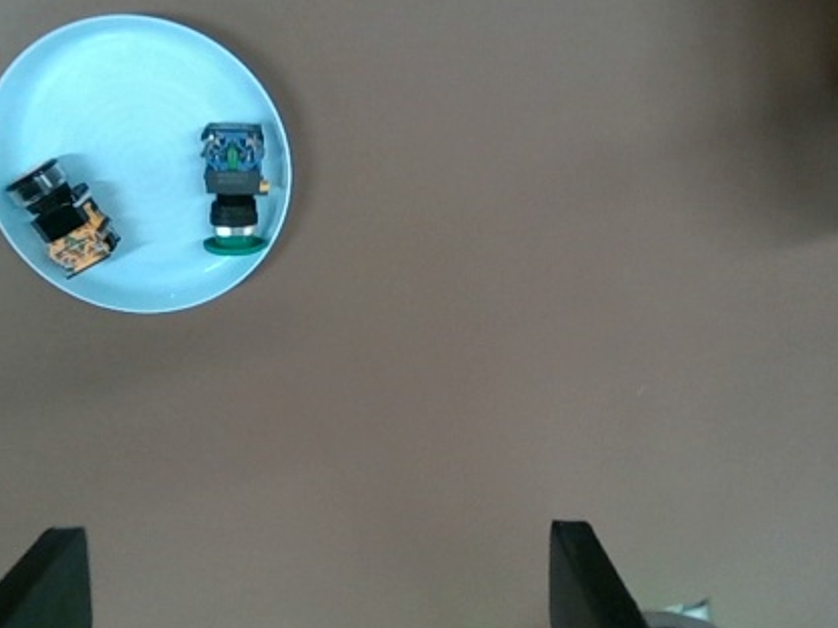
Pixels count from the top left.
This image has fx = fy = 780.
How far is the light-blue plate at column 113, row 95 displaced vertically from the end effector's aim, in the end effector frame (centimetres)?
Up by 12.5 cm.
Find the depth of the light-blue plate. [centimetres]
About 47.1 cm.
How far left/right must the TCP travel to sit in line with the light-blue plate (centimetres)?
Left by 14.7 cm.
